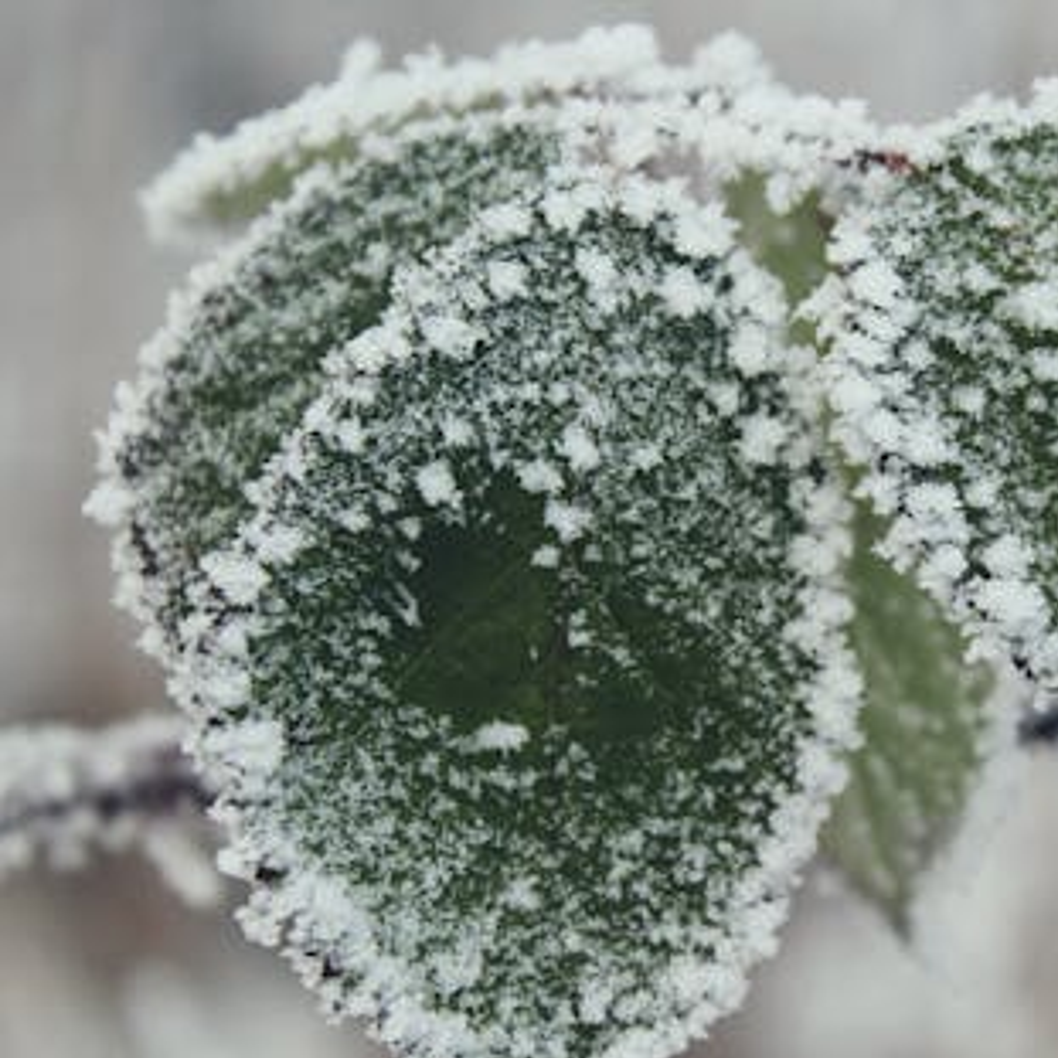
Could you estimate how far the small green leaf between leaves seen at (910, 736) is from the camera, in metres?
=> 0.177 metres
